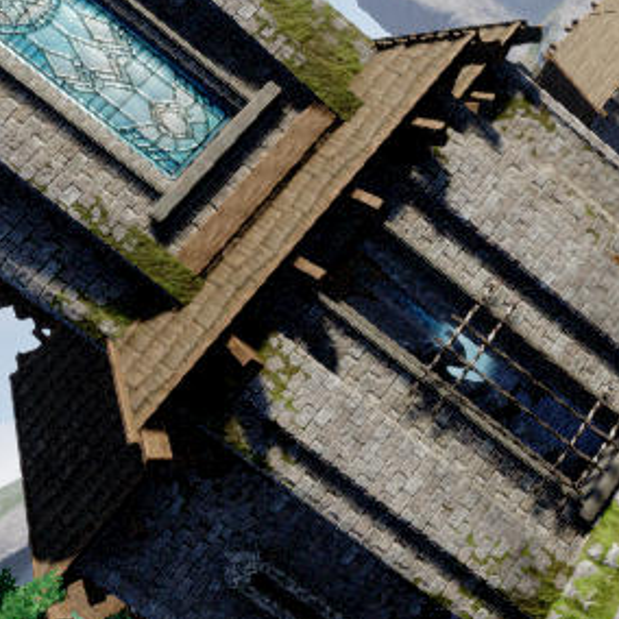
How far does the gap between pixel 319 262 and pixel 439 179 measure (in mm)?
2078

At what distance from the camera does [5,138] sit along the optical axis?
9490mm

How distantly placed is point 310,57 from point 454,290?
3743mm

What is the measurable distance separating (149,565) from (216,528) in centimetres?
120

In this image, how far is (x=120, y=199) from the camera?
9.88m

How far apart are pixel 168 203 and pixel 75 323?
6.46 feet

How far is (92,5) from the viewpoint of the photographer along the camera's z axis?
1055 cm

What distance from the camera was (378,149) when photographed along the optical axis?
9.62m

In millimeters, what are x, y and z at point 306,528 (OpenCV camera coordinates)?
(-10, 3815, 11889)

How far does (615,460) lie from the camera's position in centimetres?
921

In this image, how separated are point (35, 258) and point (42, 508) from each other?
4.50 meters

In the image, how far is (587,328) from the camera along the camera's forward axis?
9670 millimetres

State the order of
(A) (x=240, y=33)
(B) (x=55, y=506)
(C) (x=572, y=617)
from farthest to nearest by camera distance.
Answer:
(B) (x=55, y=506)
(A) (x=240, y=33)
(C) (x=572, y=617)

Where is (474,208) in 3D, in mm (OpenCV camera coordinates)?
(2378, -1405, 9841)

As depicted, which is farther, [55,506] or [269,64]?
[55,506]

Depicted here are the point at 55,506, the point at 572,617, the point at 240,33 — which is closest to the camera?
the point at 572,617

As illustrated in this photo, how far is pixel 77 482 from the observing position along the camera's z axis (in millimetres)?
11924

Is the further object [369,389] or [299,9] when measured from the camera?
[299,9]

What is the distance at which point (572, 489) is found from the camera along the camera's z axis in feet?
29.5

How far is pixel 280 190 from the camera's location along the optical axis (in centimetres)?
997

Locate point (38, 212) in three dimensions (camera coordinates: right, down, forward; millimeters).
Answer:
(-3365, -1164, 9982)

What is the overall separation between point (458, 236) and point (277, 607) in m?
6.76

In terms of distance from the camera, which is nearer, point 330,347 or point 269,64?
point 330,347
